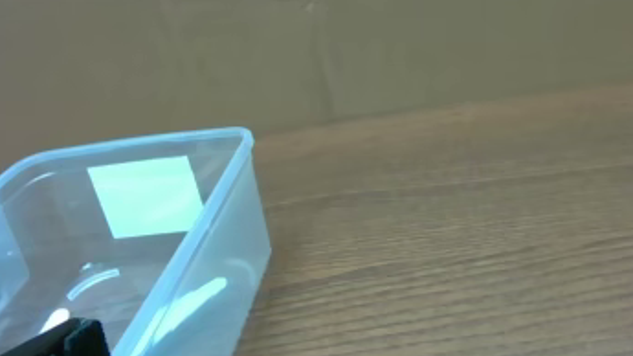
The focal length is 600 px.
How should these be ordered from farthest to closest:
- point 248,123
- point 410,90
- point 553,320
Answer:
point 248,123
point 410,90
point 553,320

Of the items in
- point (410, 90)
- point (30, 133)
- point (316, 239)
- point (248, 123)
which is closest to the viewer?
point (316, 239)

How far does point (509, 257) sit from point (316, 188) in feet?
0.644

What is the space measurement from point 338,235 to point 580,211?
17.8 centimetres

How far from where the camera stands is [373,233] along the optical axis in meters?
0.447

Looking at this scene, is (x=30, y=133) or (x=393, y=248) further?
(x=30, y=133)

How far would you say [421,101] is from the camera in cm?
61.9

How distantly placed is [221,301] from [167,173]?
0.442 ft

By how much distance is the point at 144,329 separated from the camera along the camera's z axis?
0.261m

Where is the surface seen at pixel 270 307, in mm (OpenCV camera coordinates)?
(-29, 85, 406)

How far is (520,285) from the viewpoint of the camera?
0.362 meters

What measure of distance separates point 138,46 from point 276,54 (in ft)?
0.478

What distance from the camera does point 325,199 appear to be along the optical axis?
0.511 m

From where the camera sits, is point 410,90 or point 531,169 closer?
point 531,169

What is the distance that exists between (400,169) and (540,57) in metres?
0.196

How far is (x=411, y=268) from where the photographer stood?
0.402 m

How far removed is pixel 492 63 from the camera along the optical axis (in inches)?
23.03

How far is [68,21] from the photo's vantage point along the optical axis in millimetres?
635

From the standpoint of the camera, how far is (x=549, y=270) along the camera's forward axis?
1.202 feet

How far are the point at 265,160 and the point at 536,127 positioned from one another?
0.265 m

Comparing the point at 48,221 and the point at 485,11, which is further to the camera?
the point at 485,11

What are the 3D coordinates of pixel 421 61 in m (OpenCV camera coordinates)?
(0.108, -0.119, 0.596)

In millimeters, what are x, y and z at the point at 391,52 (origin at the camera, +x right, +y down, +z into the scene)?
(78, -128, 597)
